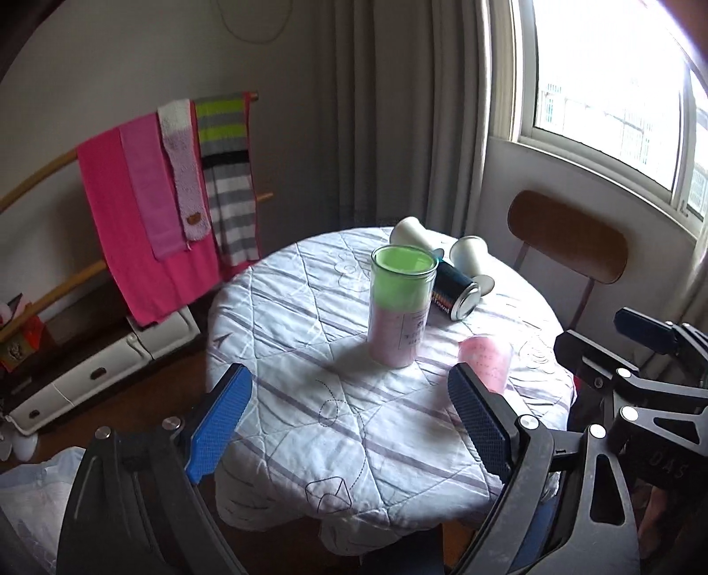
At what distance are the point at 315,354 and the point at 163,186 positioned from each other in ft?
3.077

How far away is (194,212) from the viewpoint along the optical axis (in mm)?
932

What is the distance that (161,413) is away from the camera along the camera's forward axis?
942mm

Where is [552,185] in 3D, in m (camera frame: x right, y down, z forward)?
(0.706, -0.362, 0.686)

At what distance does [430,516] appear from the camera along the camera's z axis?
183 mm

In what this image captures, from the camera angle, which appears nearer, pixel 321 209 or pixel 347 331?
pixel 347 331

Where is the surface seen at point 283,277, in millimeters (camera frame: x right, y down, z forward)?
(-116, -24, 483)

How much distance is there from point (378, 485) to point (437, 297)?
27.0 cm

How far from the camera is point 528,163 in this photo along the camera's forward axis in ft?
2.385

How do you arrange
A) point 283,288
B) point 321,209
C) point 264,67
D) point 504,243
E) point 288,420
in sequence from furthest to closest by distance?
point 321,209 → point 264,67 → point 504,243 → point 283,288 → point 288,420

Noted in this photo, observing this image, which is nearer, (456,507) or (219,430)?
(219,430)

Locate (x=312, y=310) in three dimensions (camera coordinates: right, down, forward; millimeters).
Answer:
(-53, 31, 413)

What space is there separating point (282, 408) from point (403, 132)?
1138 mm

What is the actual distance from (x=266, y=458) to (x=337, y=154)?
4.821ft

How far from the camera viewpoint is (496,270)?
0.492 m

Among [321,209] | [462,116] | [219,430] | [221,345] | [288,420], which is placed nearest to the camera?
[219,430]

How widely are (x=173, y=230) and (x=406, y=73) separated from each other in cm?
114.1

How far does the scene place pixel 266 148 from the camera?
4.207ft

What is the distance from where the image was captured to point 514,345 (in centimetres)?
33.7

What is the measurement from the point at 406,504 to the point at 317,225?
1.658 metres

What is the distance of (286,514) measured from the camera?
206 mm

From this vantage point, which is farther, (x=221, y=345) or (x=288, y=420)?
(x=221, y=345)

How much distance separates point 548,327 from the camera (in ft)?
1.181
